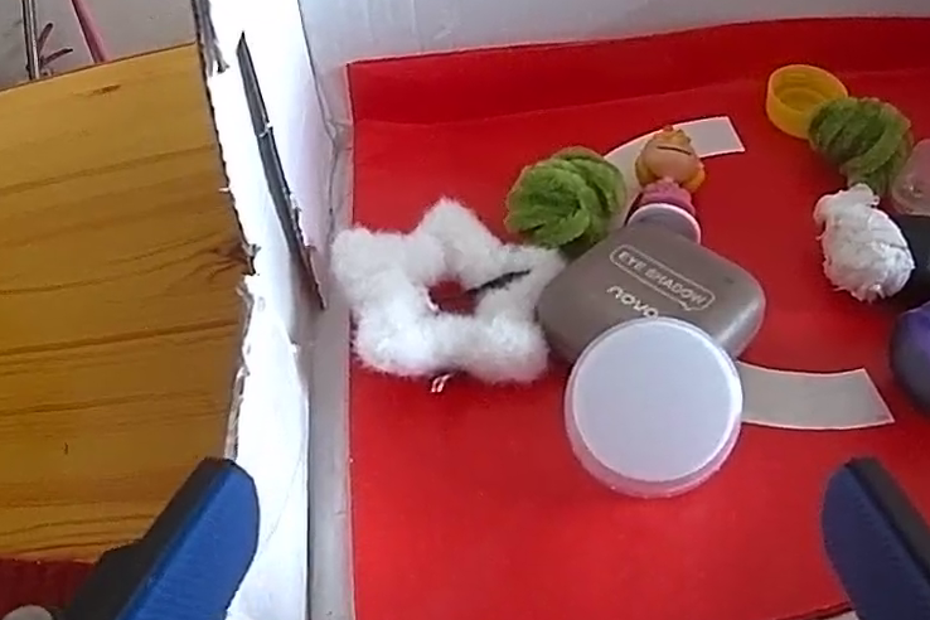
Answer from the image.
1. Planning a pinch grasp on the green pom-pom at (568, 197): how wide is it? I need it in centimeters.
Something like 3 centimeters.
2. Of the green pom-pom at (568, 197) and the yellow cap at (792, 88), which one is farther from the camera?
Looks like the yellow cap.
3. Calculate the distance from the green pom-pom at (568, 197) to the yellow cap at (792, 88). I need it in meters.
About 0.12 meters, straight-line.
